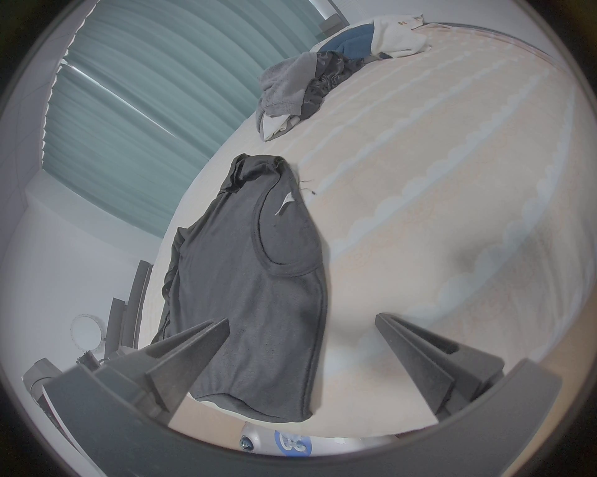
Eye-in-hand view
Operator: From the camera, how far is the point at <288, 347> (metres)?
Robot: The depth is 0.114 m.
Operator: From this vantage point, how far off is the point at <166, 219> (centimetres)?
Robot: Around 187.5 cm.
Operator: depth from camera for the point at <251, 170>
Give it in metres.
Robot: Estimated at 0.256 m.
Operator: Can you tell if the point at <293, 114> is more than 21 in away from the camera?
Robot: Nope
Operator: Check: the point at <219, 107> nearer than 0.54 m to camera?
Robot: Nope
